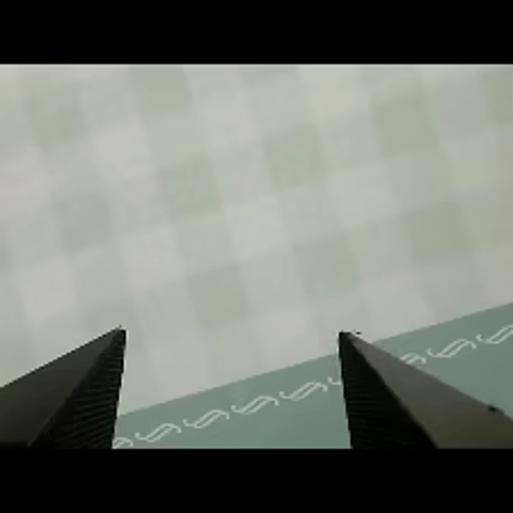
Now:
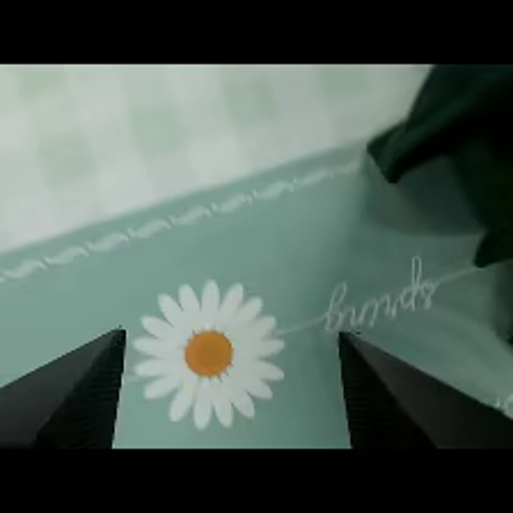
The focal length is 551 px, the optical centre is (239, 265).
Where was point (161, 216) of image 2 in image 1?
[221, 399]
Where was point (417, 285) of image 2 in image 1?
out of view
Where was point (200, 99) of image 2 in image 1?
[271, 262]
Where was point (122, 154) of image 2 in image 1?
[180, 323]
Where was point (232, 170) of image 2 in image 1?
[306, 347]
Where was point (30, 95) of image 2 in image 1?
[81, 251]
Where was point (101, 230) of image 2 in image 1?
[152, 412]
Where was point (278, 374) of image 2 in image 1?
out of view
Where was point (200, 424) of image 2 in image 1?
out of view
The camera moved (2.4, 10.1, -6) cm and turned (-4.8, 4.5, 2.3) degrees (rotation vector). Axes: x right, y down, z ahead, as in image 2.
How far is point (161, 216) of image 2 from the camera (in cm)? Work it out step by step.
Same point in image 1: (221, 399)
Lens distortion: small
With the camera's turn undone = (221, 399) rotated by (4.8, -4.5, -2.3) degrees = (183, 353)
Parallax in y = 353 - 216 = 137 px
Pixels from centre = 353 - 265 = 88 px
Depth = (focal length · move down - pixels from centre · move ahead) / parallax = (551 · 10.1 - 88 · (-6)) / 137 = (5565.1 - (-528)) / 137 = 6093.1 / 137 = 44.5 cm
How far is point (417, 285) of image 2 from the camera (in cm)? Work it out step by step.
Same point in image 1: out of view, so can't triangulate
Depth ≈ 44.6 cm
